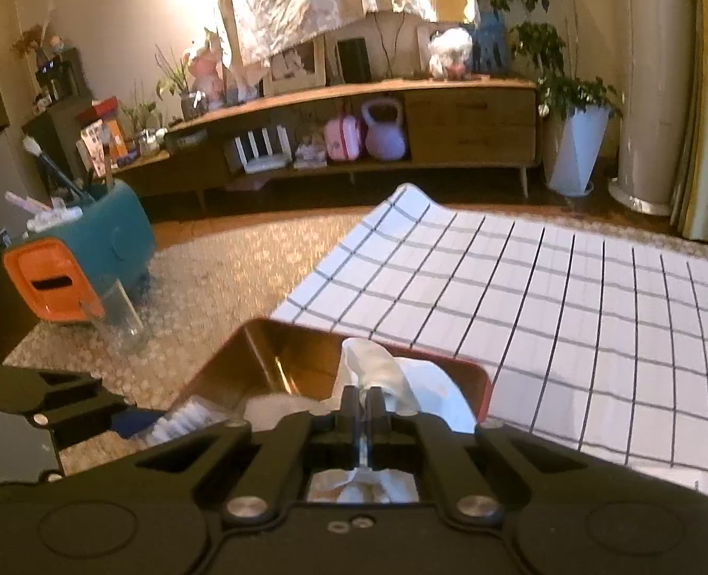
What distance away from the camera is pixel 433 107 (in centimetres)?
134.4

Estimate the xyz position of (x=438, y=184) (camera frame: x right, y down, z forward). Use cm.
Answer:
(36.2, -44.5, 161.9)

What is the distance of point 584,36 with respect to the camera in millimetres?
1135

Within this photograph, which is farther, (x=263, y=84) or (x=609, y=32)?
(x=263, y=84)

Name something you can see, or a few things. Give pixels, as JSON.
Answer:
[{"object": "tissue", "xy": [378, 365]}]

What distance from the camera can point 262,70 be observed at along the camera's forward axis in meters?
1.618

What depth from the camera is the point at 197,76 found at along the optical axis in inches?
65.55

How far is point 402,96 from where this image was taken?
1352 mm

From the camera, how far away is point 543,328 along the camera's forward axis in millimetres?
309

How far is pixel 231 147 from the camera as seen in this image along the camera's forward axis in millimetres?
1714

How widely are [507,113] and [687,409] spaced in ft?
4.403

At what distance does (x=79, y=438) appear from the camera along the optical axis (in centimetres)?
14.2

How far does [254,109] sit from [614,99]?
1505 millimetres

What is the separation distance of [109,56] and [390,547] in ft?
8.803

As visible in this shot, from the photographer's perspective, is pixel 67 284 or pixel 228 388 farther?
pixel 67 284

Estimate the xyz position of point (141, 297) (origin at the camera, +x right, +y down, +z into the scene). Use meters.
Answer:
(-0.282, 0.010, 0.465)

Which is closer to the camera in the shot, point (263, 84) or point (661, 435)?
point (661, 435)

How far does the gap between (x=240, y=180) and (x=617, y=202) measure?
1725 millimetres
